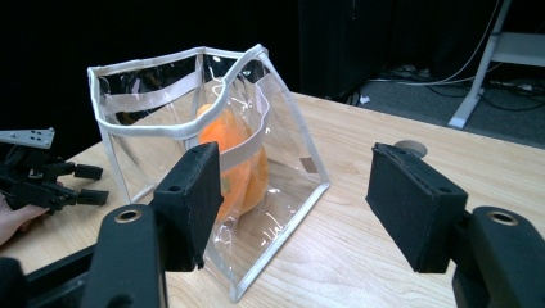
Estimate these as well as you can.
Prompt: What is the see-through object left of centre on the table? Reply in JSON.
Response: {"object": "clear bag with white trim"}

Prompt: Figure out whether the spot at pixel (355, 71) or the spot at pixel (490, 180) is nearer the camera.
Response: the spot at pixel (490, 180)

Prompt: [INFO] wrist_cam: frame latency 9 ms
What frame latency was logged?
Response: The logged frame latency was 9 ms.

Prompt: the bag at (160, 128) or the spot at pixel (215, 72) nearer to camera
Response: the bag at (160, 128)

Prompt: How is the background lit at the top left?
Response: Very dark, almost black

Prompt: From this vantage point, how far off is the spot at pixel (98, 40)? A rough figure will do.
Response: about 91 cm

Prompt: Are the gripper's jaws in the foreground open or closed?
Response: The jaws are open, with a wide gap between them.

